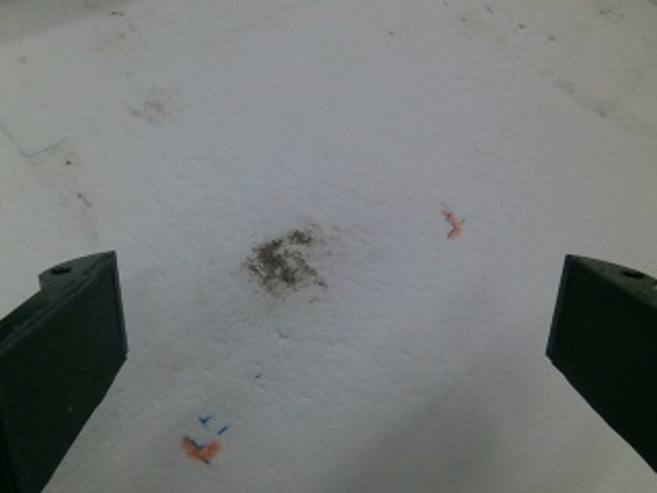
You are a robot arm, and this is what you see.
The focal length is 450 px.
How far does the camera sit from the spot at pixel x=372, y=136, in centimeters? No need to be exact.
Answer:
16 centimeters
Compute the norm of the vector from the spot at pixel x=395, y=79 to the spot at pixel x=364, y=354. [centimeters] No need to be exact.
Answer:
11 centimeters
Is the spot at pixel x=216, y=38 or is the spot at pixel x=512, y=40 the farther one from the camera?
Answer:
The spot at pixel x=512, y=40
